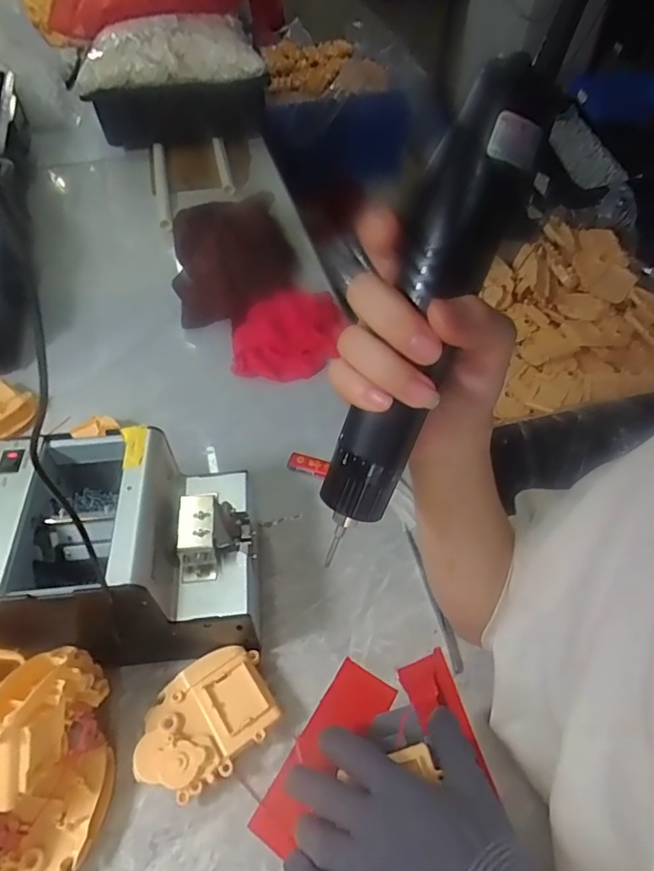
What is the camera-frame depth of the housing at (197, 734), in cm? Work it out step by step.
Opposite edges: (258, 651), (138, 782)
Real size parallel to the image plane ≈ 12.8 cm
Size in the image = √((258 - 138)² + (782 - 651)²) = 178 px
Focal length ≈ 530 px
Distance = focal length × real size / size in the image = 530 × 12.8 / 178 = 38.1 cm
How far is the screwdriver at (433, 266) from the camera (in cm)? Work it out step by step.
Opposite edges: (558, 40), (328, 552)
Real size parallel to the image plane ≈ 24.6 cm
Size in the image = √((558 - 328)² + (552 - 40)²) = 561 px
Distance = focal length × real size / size in the image = 530 × 24.6 / 561 = 23.2 cm
